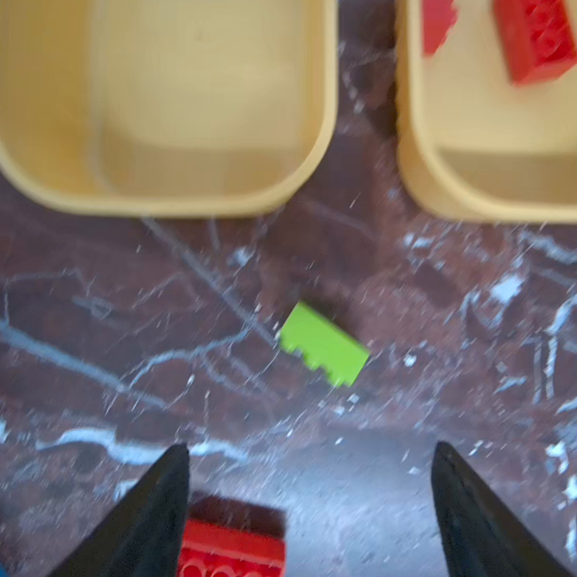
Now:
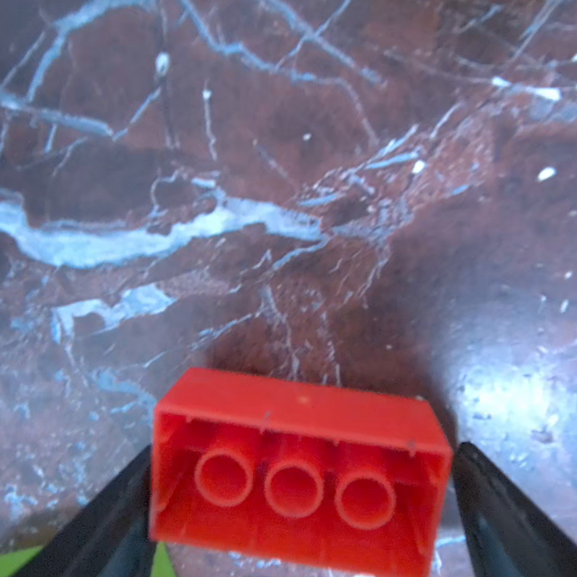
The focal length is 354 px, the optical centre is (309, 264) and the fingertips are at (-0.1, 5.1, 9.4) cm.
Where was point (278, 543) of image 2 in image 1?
out of view
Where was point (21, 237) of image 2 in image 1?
[110, 447]
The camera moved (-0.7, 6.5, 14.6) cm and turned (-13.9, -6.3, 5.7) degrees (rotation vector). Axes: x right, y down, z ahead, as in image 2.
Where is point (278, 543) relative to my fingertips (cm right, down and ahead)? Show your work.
In image 1: out of view, so can't triangulate
Depth ≈ 8.0 cm
Right of the camera ≈ -0.7 cm
Down from the camera ≈ 5.9 cm
From the fingertips = (right, down, depth) - fingertips = (-0.7, 5.9, 8.0) - (-0.1, 5.1, 9.4) = (-0.6, 0.8, -1.4) cm
Is that point where the fingertips would close? yes
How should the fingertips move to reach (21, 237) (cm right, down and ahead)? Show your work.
In image 1: (110, 447)
Lens distortion: small
Corrected for the turn = (110, 447) rotated by (13.9, 6.3, -5.7) degrees = (186, 357)
Parallax in x = 186 - 21 = 165 px
Pixels from centre = 186 - 309 = -123 px
Depth = (focal length × move right - pixels from centre × move ahead) / parallax = (354 × (-0.7) - (-123) × 14.6) / 165 = (-247.8 - (-1795.8)) / 165 = 1548 / 165 = 9.4 cm
Right of the camera = (x - centre x) × depth / focal length = (21 - 309) × 9.4 / 354 = -7.6 cm
Down from the camera = (y - centre y) × depth / focal length = (237 - 264) × 9.4 / 354 = -0.7 cm
From the fingertips = (right, down, depth) - fingertips = (-7.6, -0.7, 9.4) - (-0.1, 5.1, 9.4) = (-7.5, -5.8, 0.0) cm
Is that point where the fingertips would close? no
